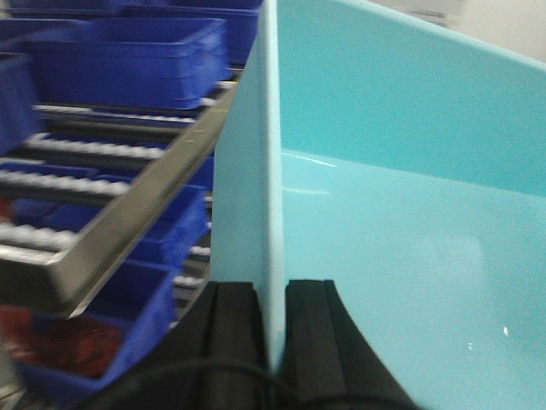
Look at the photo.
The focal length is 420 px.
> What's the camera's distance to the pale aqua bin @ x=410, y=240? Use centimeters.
25.9 centimeters
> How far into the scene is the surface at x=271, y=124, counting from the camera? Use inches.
5.8 inches
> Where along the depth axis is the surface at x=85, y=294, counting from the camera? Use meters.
0.565 meters
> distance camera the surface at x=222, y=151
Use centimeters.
23.9 centimeters
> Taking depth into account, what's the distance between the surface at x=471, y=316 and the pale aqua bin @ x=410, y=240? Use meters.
0.054 meters
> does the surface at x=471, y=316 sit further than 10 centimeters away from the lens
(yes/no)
yes
